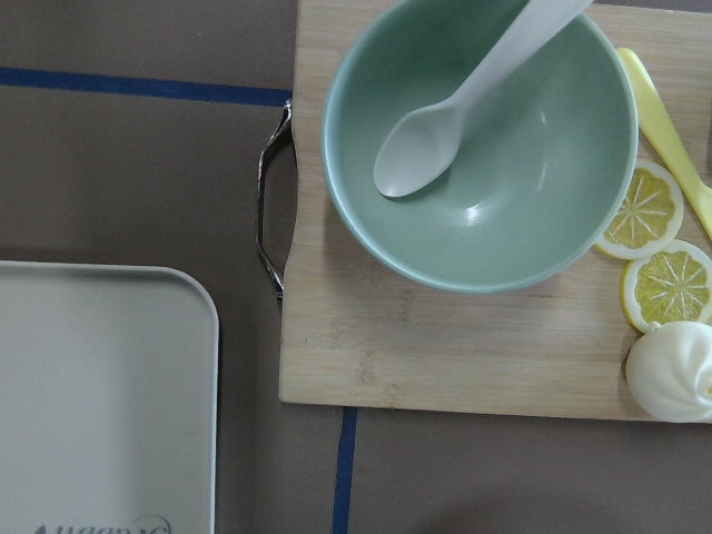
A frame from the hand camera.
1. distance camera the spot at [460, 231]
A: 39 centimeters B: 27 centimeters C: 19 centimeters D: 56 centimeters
B
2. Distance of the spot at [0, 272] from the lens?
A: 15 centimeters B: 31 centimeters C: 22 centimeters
B
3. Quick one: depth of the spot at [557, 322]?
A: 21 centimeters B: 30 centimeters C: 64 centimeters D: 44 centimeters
B
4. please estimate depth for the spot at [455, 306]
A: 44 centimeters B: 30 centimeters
B
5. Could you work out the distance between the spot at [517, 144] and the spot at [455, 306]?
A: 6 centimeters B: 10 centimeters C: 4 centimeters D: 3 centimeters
B
